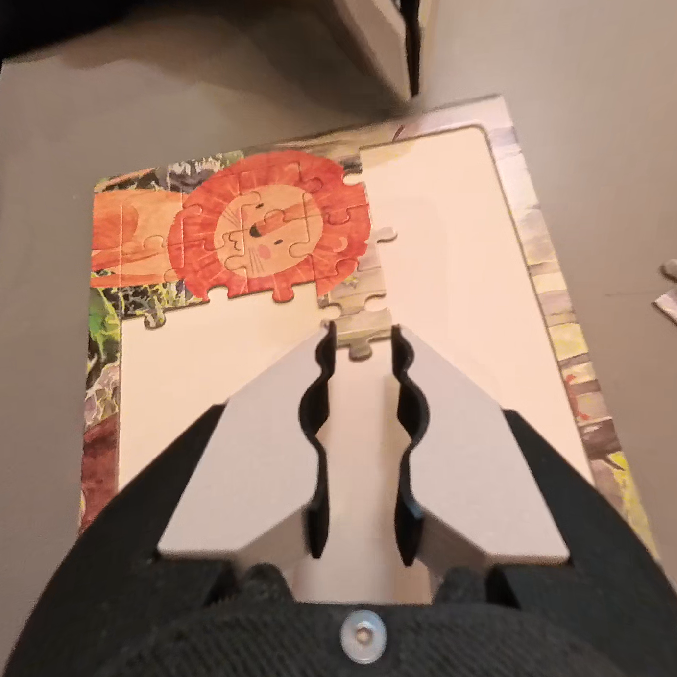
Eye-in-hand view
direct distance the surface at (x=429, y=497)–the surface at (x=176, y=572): 4.3 centimetres
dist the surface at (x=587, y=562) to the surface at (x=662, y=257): 16.0 centimetres
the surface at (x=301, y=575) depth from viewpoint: 14.3 centimetres
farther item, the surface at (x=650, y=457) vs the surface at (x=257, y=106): The surface at (x=257, y=106)
